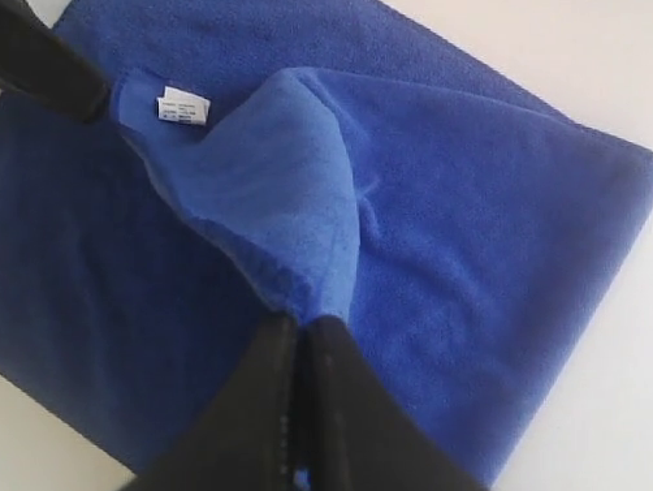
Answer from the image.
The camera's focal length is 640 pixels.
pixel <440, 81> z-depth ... 0.359 meters
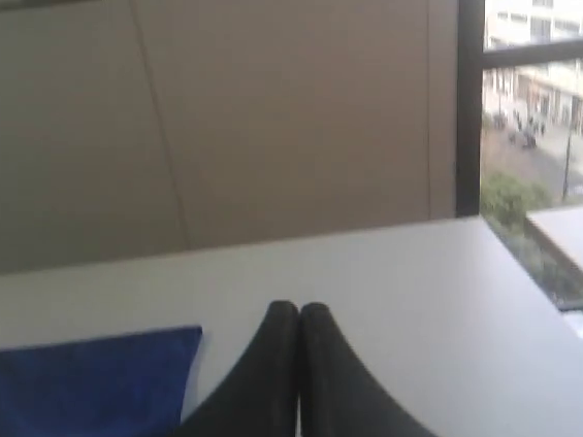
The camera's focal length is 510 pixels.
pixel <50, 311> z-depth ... 0.704 meters
